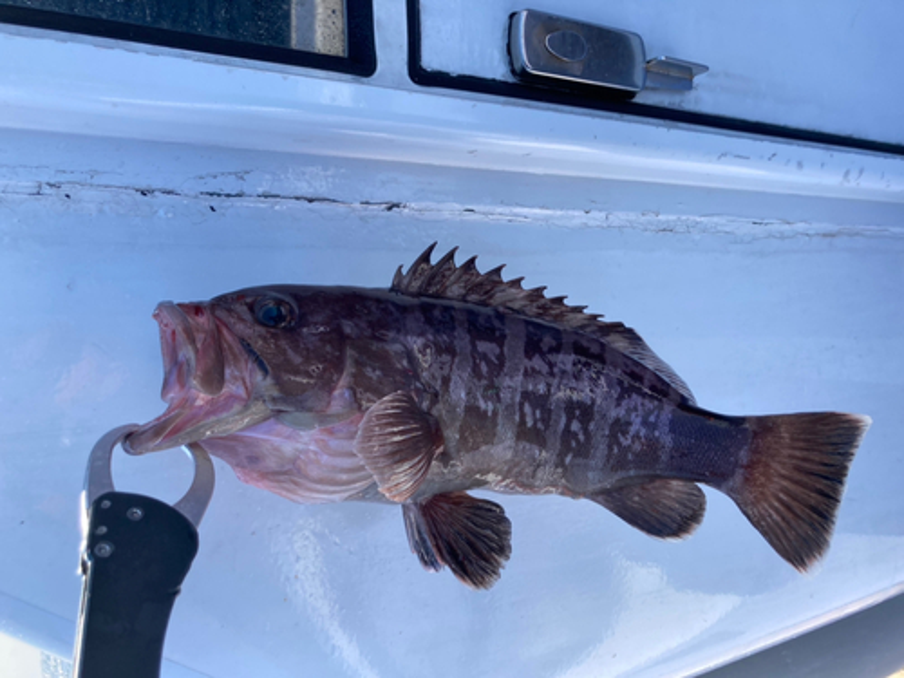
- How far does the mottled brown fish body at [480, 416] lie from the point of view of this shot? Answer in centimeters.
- ~45.7 cm
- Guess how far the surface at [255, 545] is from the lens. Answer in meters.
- ~0.532 m
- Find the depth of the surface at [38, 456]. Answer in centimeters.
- ~48.6 cm
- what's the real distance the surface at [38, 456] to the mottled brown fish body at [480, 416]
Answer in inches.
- ~10.4 in
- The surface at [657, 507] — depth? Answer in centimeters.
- ~50.5 cm
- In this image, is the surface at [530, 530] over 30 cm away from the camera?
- Yep
